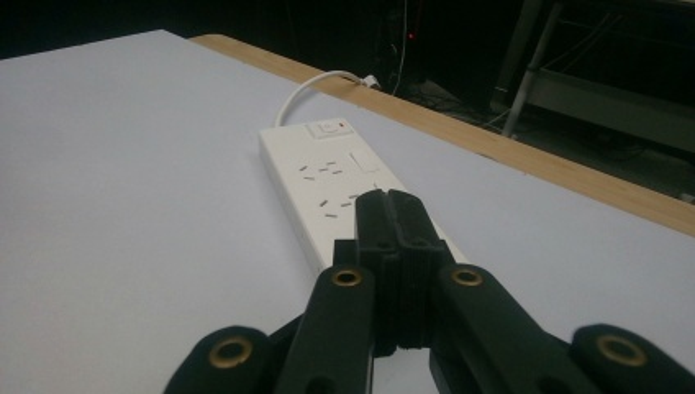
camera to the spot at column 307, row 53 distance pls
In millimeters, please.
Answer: 1605 millimeters
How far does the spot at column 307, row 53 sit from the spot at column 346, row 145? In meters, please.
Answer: 1.440 meters
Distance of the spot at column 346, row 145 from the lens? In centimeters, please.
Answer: 30.9 centimeters
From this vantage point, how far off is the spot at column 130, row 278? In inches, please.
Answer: 8.5 inches
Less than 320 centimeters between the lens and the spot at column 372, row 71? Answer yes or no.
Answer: yes
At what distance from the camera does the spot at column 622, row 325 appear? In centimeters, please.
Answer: 21.7 centimeters
